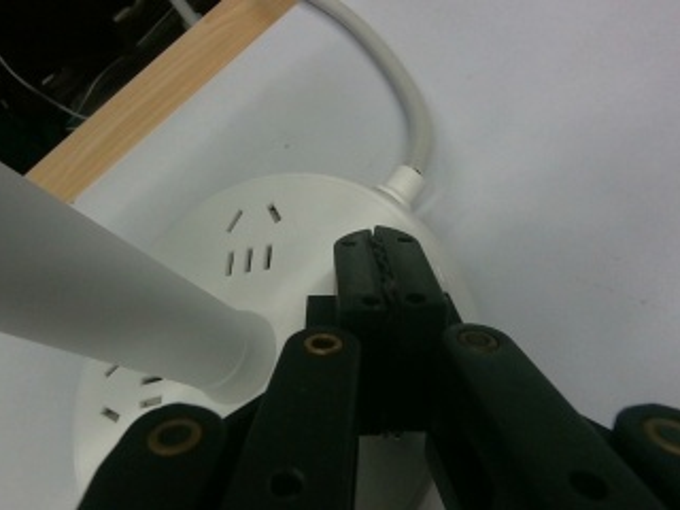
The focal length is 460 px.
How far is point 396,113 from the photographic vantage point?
6.82 inches

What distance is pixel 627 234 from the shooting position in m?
0.124

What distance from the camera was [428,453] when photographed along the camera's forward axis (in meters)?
0.080

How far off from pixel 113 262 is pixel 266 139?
0.424 ft

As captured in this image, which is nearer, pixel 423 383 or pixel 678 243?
pixel 423 383

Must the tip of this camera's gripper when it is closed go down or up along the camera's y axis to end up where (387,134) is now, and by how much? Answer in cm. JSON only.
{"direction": "up", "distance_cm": 5.2}

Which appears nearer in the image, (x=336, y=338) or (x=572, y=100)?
(x=336, y=338)

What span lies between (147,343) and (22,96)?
1792 mm

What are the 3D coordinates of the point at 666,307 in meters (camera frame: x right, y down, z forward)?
(0.080, 0.013, 0.114)

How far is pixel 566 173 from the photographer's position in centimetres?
13.8

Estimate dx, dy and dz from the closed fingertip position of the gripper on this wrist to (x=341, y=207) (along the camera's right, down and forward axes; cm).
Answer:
(-0.7, -2.1, 1.3)

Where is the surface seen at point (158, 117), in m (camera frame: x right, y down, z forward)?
(-0.107, -0.081, 0.269)

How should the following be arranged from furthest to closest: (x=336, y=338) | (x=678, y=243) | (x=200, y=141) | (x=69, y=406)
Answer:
1. (x=200, y=141)
2. (x=69, y=406)
3. (x=678, y=243)
4. (x=336, y=338)

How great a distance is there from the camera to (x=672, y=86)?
136 millimetres

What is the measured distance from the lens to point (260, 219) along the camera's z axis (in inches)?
5.36

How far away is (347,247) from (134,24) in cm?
173.4

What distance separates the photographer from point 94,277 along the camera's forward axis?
74mm

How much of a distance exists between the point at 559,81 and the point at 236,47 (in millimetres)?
187

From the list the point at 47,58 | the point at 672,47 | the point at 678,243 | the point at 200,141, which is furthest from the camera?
the point at 47,58

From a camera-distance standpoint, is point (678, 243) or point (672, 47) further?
point (672, 47)

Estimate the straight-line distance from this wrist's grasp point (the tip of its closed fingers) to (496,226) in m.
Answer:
0.050

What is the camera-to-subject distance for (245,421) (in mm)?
63

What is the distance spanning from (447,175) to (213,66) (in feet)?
0.597

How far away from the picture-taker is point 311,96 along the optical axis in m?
0.196

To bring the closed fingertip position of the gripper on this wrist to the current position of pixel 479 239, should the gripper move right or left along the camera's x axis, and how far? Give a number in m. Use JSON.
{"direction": "right", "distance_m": 0.035}

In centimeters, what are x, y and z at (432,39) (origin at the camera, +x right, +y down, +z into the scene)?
(3.6, -8.5, 18.3)

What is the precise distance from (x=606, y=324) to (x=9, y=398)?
8.97 inches
